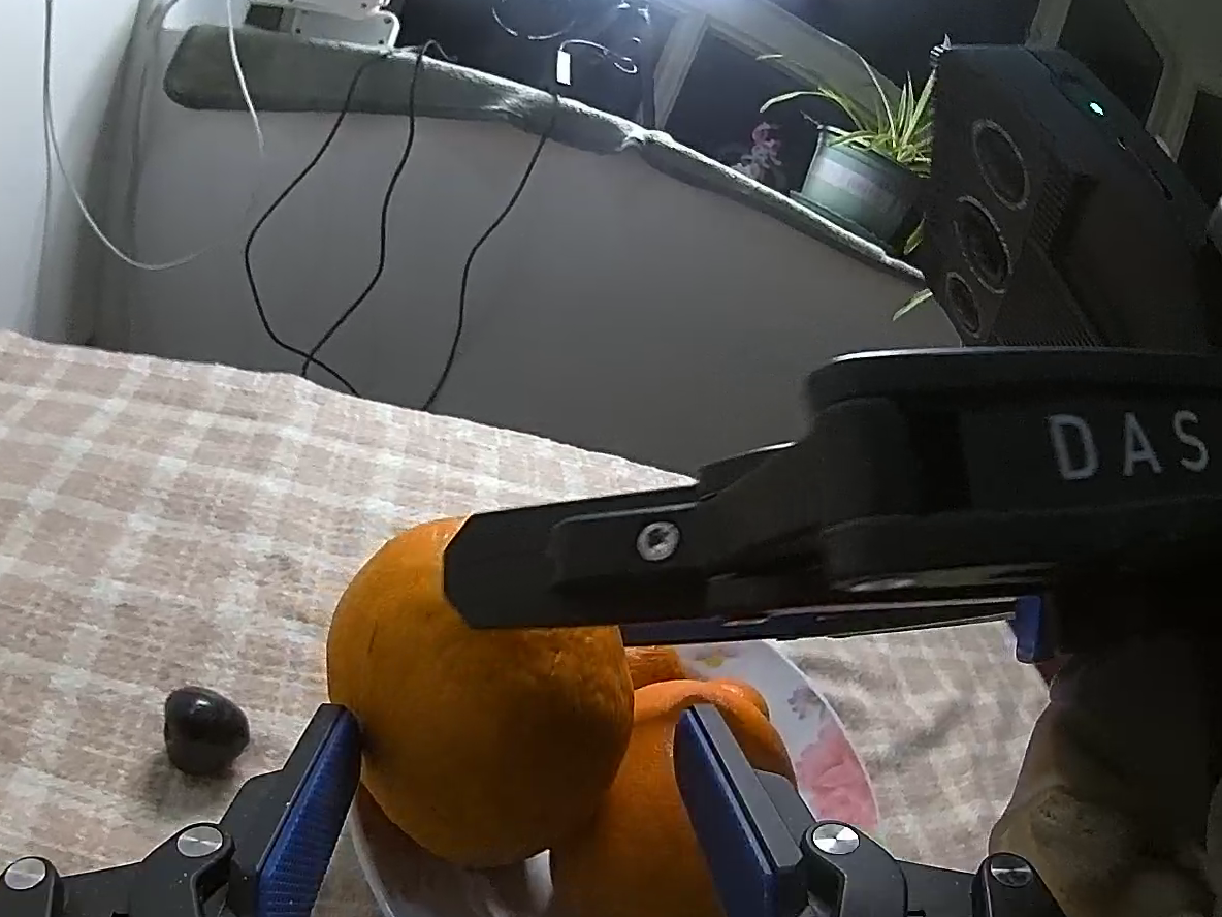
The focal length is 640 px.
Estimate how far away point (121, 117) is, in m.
0.39
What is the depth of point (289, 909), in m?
0.07
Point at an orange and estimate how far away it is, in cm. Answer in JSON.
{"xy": [492, 733], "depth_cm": 10.5}
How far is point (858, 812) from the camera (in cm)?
18.6
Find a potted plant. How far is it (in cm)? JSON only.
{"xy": [866, 175], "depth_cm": 54.6}
